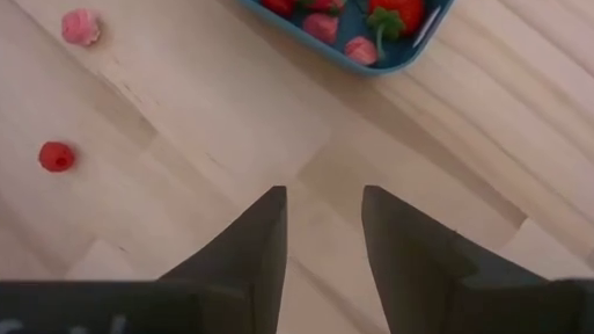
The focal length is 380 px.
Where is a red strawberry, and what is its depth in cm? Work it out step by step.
Position in the image: (57, 158)
Edge pixels: (56, 142), (56, 172)
Apparent size = 172 − 142 = 30 px
Real size ≈ 2.3 cm
Distance from the camera = focal length × real size / apparent size = 380 × 2.3 / 30 = 29.1 cm
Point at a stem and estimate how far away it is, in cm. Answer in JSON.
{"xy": [381, 28], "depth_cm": 27.5}
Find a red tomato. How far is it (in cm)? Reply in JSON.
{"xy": [276, 1], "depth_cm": 28.6}
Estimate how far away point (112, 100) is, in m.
0.305
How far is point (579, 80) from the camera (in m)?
0.287
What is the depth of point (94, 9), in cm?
31.2
